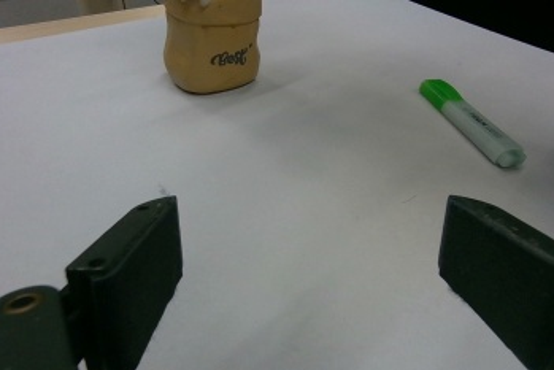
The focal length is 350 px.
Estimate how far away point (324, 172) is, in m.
0.247
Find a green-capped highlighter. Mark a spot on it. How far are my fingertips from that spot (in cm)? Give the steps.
Where the fingertips would meet: at (313, 213), depth ≈ 11.4 cm
Green-capped highlighter: at (492, 142), depth ≈ 27.1 cm
Ahead = object depth - fingertip depth = 27.1 - 11.4 = 15.7 cm
Right of the fingertips ≈ 15.5 cm
Down from the fingertips ≈ -4.6 cm
Distance = sqrt(ahead^2 + right^2 + down^2) = sqrt(15.7^2 + 15.5^2 + (-4.6)^2) = 22.5 cm
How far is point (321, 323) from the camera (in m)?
0.168
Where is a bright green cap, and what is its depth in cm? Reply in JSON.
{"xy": [437, 91], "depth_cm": 32.4}
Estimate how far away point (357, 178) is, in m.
0.246
